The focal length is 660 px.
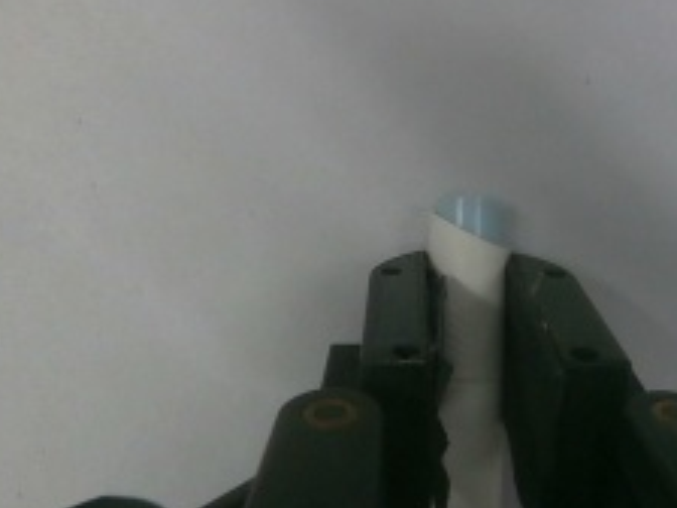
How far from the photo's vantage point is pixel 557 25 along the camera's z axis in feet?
0.360

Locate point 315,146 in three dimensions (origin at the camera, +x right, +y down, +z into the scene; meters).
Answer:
(-0.003, -0.018, 0.111)

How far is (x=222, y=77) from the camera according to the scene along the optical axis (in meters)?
0.113

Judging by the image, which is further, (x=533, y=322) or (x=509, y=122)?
(x=509, y=122)

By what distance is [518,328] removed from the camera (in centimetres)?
8.4

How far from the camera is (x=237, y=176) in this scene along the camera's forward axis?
112 mm

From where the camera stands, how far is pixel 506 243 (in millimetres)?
97

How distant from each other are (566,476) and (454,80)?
6.7 centimetres

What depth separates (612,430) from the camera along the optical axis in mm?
70

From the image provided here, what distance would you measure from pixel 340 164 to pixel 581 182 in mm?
41

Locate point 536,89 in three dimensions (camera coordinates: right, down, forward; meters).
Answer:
(0.034, -0.028, 0.110)

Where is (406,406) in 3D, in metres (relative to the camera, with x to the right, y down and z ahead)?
(0.008, 0.017, 0.073)

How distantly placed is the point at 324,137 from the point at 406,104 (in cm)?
1.5

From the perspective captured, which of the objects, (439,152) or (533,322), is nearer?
(533,322)

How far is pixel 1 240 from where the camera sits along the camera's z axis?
0.113m

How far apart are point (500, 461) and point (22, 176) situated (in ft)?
0.289

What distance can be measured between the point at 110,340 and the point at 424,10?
76 millimetres

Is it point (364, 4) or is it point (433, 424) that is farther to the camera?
point (364, 4)

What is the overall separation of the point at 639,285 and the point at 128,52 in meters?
0.094

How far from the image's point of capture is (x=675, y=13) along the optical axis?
0.109m

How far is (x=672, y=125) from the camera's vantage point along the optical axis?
10.8 centimetres
